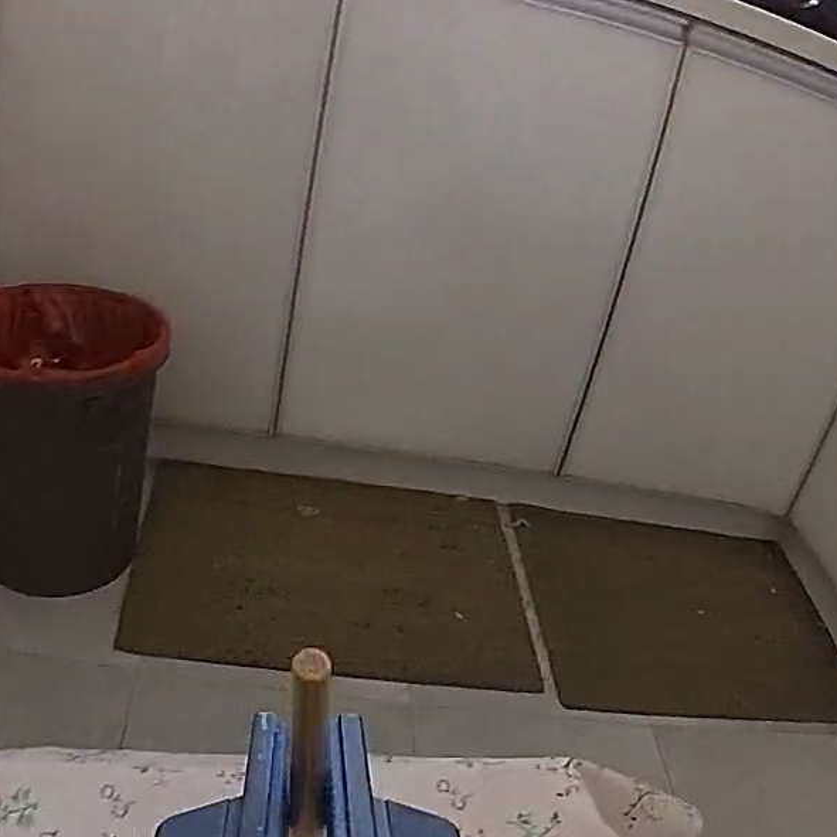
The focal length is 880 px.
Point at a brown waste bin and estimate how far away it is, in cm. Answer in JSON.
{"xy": [48, 451], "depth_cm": 86.9}
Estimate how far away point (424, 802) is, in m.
0.511
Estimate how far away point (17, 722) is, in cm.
84.7
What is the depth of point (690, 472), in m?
1.210
